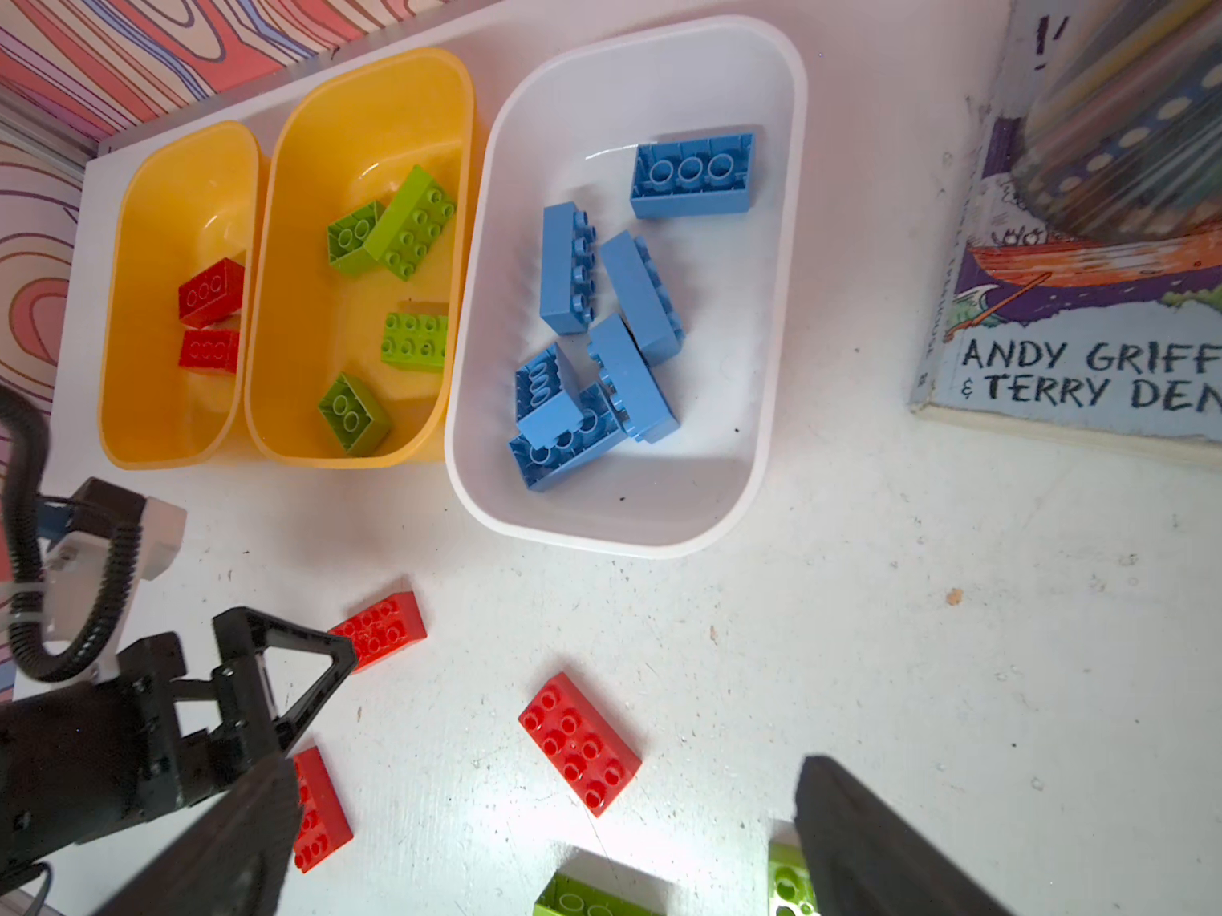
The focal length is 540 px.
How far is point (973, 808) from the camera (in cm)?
23.8
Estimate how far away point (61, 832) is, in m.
0.200
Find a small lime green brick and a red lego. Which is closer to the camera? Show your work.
Small lime green brick: pixel (423, 208), depth ≈ 36.6 cm
Red lego: pixel (578, 739), depth ≈ 29.3 cm
Depths: 29.3 < 36.6
Closer to the camera: red lego
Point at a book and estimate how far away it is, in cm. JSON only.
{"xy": [1167, 346], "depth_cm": 21.2}
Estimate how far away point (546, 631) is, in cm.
32.7
